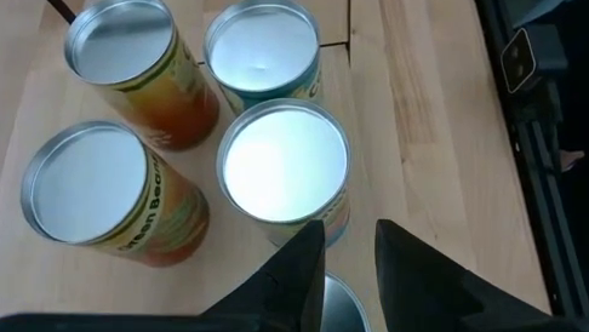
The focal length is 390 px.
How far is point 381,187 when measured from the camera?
33.2cm

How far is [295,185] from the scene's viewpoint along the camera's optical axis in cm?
19.6

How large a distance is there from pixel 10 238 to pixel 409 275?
0.396m

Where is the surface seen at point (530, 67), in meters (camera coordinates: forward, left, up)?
(0.302, -0.188, 0.079)

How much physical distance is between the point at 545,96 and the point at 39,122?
46.4 centimetres

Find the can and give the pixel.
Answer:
[343, 326]

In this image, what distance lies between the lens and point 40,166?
214mm

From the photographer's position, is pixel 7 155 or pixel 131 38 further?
pixel 7 155

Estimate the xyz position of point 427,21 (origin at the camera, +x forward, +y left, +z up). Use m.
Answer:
(0.388, -0.134, 0.146)

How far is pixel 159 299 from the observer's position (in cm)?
29.2

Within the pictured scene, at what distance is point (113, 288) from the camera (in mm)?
326

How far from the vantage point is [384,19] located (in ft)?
1.295

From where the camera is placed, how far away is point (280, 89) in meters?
0.217

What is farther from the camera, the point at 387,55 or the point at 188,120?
the point at 387,55

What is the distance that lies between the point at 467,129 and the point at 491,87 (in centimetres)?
5.0

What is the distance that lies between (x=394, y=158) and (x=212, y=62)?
0.183 m

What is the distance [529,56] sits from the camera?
11.97 inches

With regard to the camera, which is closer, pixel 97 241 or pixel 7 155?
pixel 97 241
